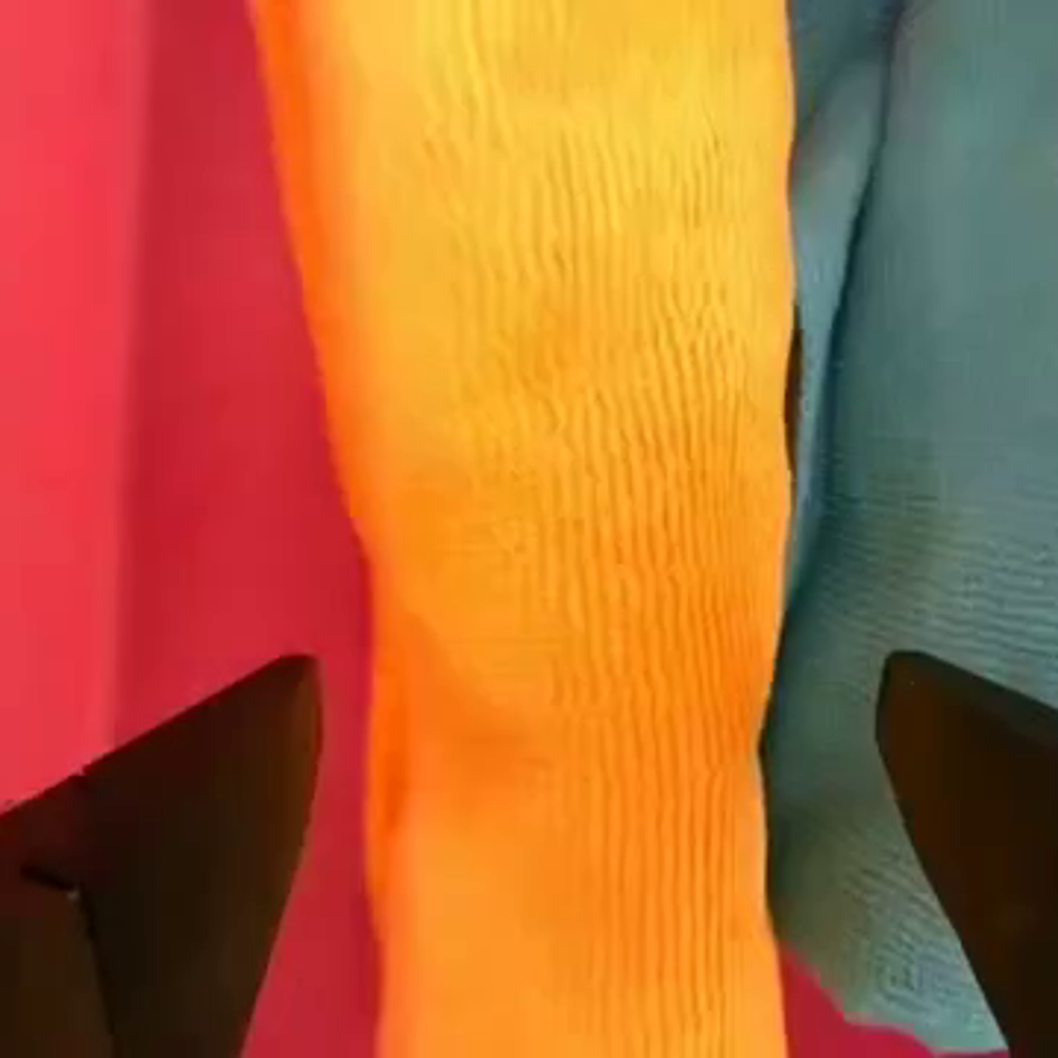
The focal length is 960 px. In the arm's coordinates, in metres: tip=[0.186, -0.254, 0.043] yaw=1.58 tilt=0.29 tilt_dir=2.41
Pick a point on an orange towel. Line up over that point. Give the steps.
Orange towel: pixel (562, 530)
Where the gripper would land: (586, 704)
Gap right in the picture ≈ -0.005 m
Gap up in the picture ≈ 0.022 m
Picture right, in the arm's axes = (cos(yaw), sin(yaw)) = (cos(1.58), sin(1.58)) = (-0.009, 1.000)
Picture up, in the arm's axes = (-sin(yaw), cos(yaw)) = (-1.000, -0.009)
Move = gap right * picture right + gap up * picture up = -0.005 * (-0.009, 1.000) + 0.022 * (-1.000, -0.009) = (-0.022, -0.005) m
New position = tip + move = (0.186, -0.254) + (-0.022, -0.005) = (0.164, -0.259) m
Length of the move = sqrt((-0.022)^2 + (-0.005)^2) = 0.023 m
Lined up already (within 0.02 m)? 0.023 >= 0.02, so no
